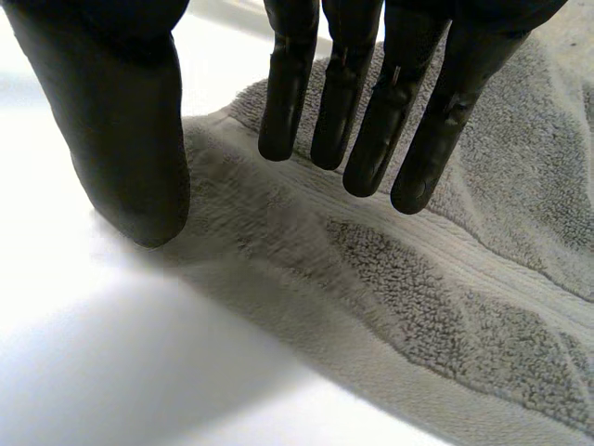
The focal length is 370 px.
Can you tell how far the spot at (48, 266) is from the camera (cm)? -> 11.6 centimeters
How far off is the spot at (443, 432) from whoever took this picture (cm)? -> 11.5 centimeters
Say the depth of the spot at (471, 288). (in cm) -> 15.8 centimeters
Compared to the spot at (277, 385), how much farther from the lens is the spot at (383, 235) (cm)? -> 4.5 centimeters
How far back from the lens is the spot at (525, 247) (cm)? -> 19.1 centimeters
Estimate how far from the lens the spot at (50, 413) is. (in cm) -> 9.5 centimeters
